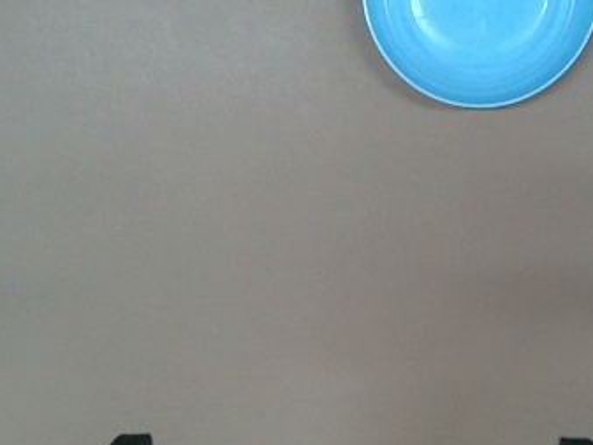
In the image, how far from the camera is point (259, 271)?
2.149ft

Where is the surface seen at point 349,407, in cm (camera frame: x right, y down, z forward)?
(5.3, 18.0, 66.5)

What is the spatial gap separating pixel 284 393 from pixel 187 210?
19.9 cm

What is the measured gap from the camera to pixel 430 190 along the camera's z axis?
2.010ft

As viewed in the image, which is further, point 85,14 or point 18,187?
point 18,187

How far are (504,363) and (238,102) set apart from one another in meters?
0.35

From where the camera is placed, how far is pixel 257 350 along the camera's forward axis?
0.67 m

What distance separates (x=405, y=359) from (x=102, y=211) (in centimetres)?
31.7

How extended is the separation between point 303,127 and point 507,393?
318mm

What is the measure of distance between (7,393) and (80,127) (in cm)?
27.9

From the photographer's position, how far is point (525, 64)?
0.57m

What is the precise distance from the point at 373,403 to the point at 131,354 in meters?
0.24

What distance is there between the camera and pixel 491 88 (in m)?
0.57

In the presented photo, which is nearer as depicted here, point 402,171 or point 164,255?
point 402,171

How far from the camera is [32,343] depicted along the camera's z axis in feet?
2.33

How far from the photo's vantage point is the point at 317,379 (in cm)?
66.5

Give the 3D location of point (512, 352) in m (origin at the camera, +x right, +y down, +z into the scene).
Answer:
(0.206, 0.124, 0.627)

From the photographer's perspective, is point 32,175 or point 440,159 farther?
point 32,175

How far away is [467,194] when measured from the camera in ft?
1.99

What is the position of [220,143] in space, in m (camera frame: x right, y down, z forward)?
(-0.067, -0.072, 0.639)

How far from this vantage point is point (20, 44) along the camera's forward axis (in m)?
0.66
